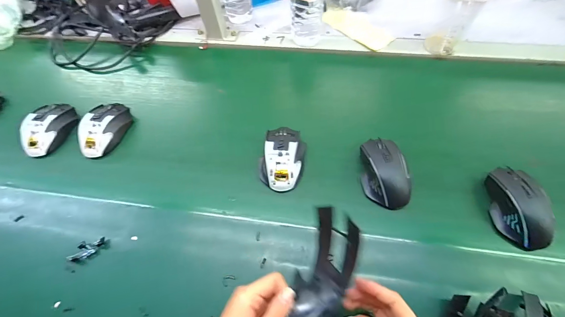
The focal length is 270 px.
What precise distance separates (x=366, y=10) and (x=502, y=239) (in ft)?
1.832

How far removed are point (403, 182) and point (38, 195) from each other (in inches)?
23.52

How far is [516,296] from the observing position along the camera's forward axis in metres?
0.334

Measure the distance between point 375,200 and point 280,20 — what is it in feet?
1.624

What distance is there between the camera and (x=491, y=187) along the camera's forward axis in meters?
0.412

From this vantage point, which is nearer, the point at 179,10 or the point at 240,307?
the point at 240,307

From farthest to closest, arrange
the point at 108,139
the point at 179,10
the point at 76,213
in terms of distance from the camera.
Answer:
the point at 179,10 → the point at 108,139 → the point at 76,213

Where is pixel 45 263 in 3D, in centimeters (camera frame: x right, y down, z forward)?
(-34.3, 15.2, 39.5)

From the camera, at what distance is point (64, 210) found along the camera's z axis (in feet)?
1.435

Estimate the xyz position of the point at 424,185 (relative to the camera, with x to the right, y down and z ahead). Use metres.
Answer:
(0.260, 0.050, 0.500)

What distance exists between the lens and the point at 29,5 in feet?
2.481

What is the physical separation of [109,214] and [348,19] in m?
0.655

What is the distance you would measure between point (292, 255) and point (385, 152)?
208 mm

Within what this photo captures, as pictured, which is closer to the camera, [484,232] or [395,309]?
[395,309]

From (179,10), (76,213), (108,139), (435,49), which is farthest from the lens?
(179,10)

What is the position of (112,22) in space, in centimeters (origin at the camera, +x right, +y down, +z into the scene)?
(-39.0, -31.3, 62.7)

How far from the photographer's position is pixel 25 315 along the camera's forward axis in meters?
0.364

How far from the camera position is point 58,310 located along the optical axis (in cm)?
36.3

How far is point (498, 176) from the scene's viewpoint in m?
0.406

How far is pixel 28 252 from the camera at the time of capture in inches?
15.96

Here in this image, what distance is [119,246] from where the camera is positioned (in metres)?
0.405

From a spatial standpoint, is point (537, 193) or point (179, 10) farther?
point (179, 10)

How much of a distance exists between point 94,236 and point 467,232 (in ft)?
1.882
